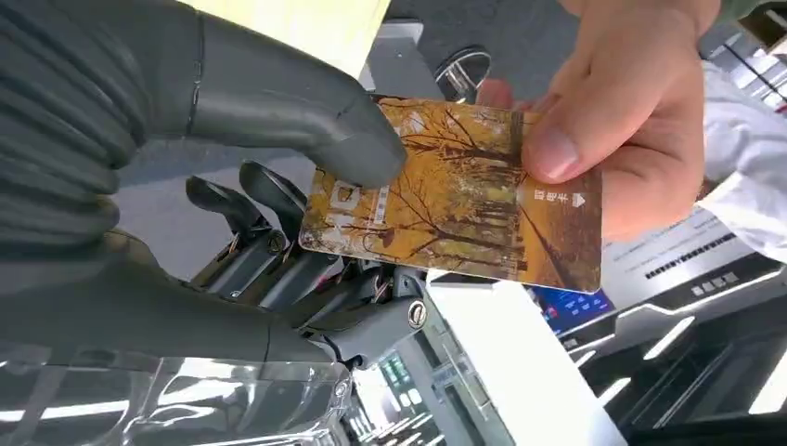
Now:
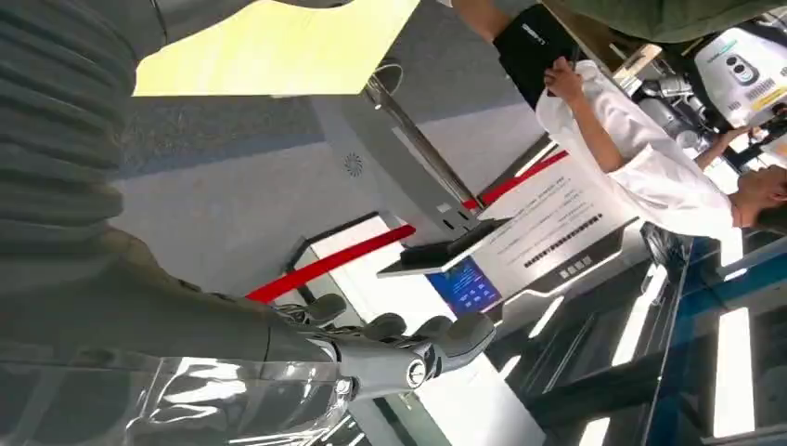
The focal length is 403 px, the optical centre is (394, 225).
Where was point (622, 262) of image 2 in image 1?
[782, 284]
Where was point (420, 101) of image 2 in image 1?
[518, 90]
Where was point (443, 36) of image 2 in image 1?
[542, 16]
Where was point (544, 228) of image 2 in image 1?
[675, 234]
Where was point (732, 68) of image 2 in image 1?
out of view
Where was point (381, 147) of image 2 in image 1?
hidden
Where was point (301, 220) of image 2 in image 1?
hidden
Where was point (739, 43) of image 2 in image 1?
out of view
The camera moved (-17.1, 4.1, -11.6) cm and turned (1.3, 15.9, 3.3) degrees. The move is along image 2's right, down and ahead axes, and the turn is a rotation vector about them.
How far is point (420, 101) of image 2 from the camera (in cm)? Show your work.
In image 1: (518, 90)
Lens distortion: small
Corrected for the turn = (518, 90) rotated by (-1.3, -15.9, -3.3) degrees = (395, 102)
Parallax in x = 395 - 420 = -25 px
Pixels from centre = 395 - 394 = 1 px
Depth = (focal length · move right - pixels from centre · move ahead) / parallax = (403 · (-17.1) - 1 · (-11.6)) / (-25) = (-6891.3 - (-11.6)) / (-25) = -6879.7 / (-25) = 275.2 cm
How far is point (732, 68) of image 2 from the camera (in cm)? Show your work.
In image 1: out of view, so can't triangulate
Depth ≈ 205.1 cm
